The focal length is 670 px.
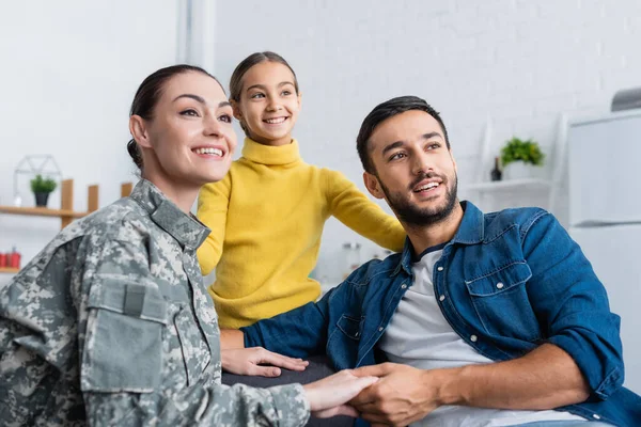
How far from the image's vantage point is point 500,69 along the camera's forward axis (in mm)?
3822

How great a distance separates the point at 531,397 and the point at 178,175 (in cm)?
81

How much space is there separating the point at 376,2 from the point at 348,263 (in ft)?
5.70

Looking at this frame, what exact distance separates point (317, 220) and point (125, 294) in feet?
2.99

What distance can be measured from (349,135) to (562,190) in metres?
1.55

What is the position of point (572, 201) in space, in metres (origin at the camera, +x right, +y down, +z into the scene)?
(1.15, -0.06, 3.07)

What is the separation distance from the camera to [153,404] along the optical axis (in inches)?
39.9

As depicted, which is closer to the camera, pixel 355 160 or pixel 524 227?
pixel 524 227

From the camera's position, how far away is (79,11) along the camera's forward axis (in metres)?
4.93

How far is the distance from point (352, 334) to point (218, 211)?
0.47 meters

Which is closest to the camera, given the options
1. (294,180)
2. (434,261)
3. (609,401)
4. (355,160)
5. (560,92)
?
(609,401)

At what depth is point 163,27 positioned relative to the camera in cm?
536

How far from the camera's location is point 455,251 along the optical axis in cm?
158

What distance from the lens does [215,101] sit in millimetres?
1392

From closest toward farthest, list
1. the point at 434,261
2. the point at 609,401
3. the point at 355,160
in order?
1. the point at 609,401
2. the point at 434,261
3. the point at 355,160

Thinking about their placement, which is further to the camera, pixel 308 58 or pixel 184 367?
pixel 308 58

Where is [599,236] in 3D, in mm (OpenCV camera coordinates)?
(1196, 98, 2885)

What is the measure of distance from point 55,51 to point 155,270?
4.20 metres

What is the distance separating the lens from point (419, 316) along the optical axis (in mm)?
1568

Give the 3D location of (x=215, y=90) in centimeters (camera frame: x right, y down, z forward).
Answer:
(-22, -26, 140)

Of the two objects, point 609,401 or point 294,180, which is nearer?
point 609,401

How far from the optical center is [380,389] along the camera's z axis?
1.33 m

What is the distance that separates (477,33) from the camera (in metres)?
3.94
